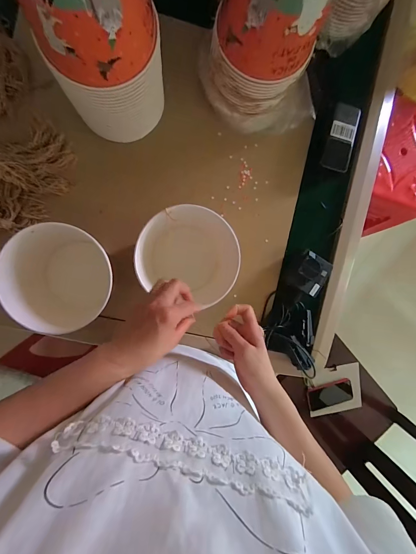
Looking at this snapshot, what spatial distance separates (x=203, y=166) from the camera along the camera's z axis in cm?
57.2

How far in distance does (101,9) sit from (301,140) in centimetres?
42.3

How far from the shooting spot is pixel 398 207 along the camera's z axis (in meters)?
0.852

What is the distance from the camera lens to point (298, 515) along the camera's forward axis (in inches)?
8.85

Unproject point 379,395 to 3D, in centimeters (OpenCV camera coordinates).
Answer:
(60.3, 41.6, 98.1)

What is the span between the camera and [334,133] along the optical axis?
553 mm

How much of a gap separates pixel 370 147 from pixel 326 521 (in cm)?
65.7

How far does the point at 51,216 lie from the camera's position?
520mm

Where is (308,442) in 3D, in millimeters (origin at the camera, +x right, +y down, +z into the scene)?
(130, 213, 360)

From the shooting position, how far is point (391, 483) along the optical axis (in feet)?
2.876

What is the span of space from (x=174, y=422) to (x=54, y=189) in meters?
0.462

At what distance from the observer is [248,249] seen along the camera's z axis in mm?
585

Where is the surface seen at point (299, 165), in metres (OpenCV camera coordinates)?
(0.193, -0.234, 0.585)

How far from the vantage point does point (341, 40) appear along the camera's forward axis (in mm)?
573

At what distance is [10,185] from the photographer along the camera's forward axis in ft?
1.622

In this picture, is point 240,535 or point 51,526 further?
point 240,535

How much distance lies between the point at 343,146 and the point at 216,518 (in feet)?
2.031

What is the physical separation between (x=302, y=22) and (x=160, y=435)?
0.514m

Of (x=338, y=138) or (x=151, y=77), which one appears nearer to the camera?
(x=151, y=77)

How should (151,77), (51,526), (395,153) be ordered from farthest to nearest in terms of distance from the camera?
1. (395,153)
2. (151,77)
3. (51,526)

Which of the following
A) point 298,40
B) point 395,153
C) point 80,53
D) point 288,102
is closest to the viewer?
point 80,53

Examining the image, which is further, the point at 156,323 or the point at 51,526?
the point at 156,323

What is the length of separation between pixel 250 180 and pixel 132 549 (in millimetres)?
559
